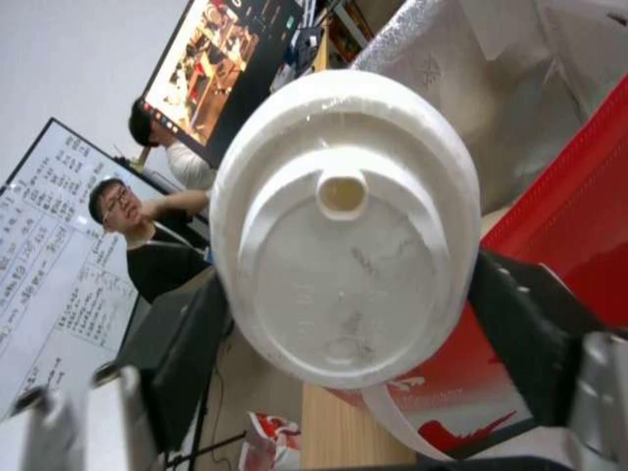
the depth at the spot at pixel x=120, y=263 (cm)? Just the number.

213.1

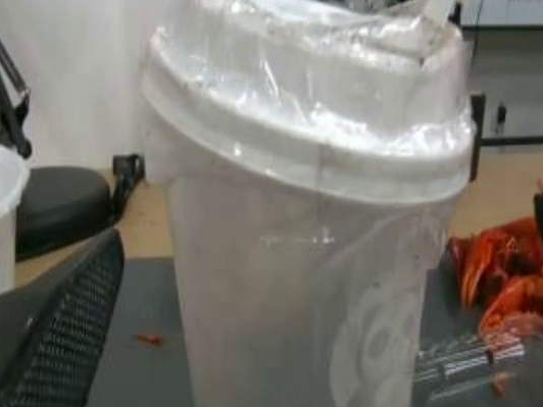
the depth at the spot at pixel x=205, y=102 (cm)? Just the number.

10.4

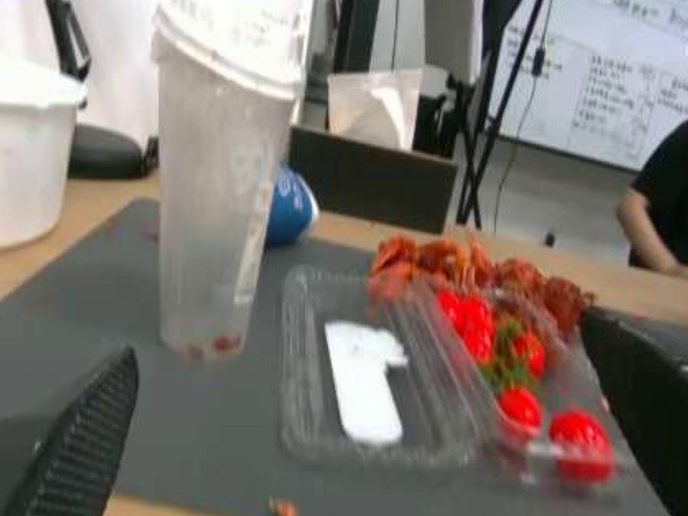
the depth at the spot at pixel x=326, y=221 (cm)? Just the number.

68.2

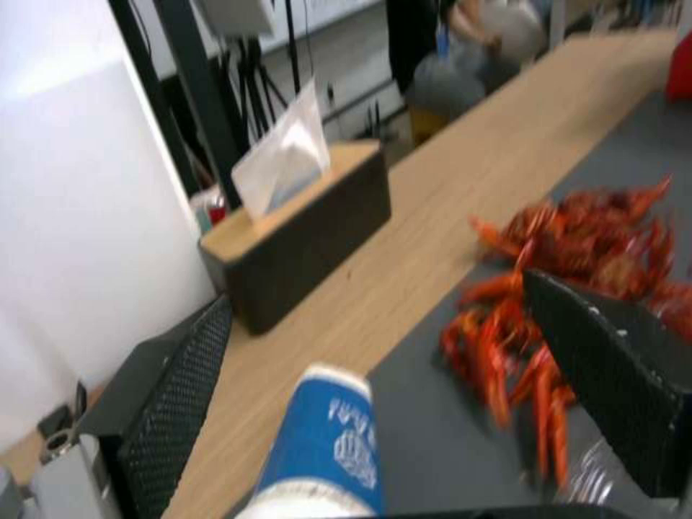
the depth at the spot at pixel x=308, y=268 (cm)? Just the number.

40.8

